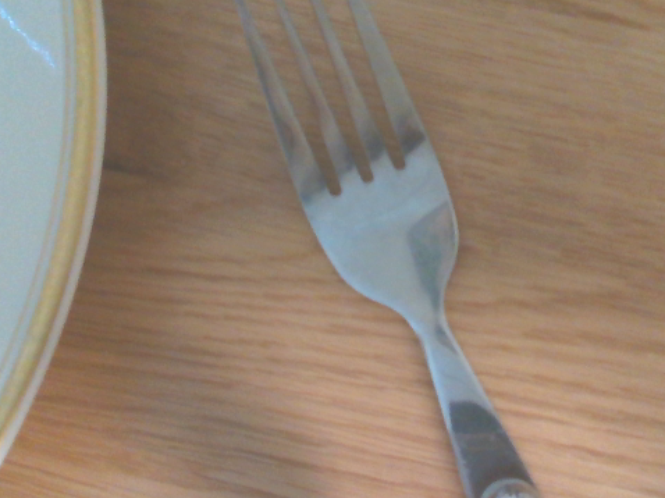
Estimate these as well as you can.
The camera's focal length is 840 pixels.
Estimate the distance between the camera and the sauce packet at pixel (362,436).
sauce packet not visible
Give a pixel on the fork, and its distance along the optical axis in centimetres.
(377,237), 15.5 centimeters
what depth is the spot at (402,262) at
15.3 centimeters
